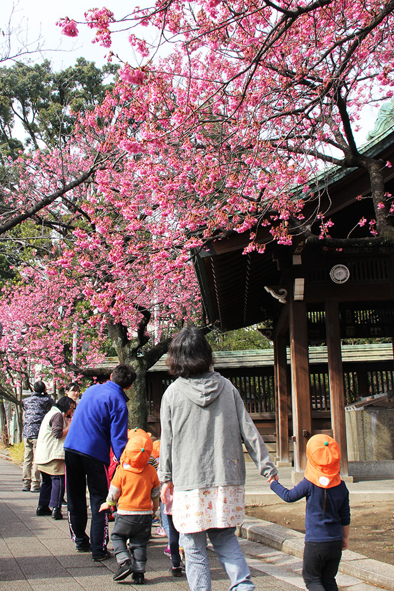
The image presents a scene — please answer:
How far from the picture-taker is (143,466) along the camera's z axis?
4320 mm

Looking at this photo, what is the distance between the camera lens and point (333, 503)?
320cm

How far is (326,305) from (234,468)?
586 cm

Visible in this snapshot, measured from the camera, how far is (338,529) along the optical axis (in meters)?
3.17

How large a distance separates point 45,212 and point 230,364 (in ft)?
22.3

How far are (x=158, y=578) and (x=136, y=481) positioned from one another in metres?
0.77

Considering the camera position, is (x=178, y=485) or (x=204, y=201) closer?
(x=178, y=485)

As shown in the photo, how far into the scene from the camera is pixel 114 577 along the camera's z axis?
4.03 m

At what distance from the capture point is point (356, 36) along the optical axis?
19.2 ft

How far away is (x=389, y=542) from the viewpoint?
5.16 m

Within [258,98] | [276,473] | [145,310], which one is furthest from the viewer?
[145,310]

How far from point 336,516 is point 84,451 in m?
2.36

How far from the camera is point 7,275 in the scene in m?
26.0

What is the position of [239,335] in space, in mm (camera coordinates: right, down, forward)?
(2011, 1885, 25266)

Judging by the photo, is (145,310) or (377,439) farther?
(145,310)

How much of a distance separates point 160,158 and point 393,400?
20.9 feet

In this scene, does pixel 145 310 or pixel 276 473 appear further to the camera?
pixel 145 310

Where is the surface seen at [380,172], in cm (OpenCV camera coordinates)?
(209, -141, 611)

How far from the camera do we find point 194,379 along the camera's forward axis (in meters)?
3.12

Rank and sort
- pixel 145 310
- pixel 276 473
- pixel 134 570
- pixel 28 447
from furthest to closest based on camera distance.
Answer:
pixel 145 310 > pixel 28 447 > pixel 134 570 > pixel 276 473

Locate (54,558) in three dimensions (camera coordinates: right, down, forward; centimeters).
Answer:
(-124, 228, 465)

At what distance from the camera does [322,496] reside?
126 inches

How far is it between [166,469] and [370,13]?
576 cm
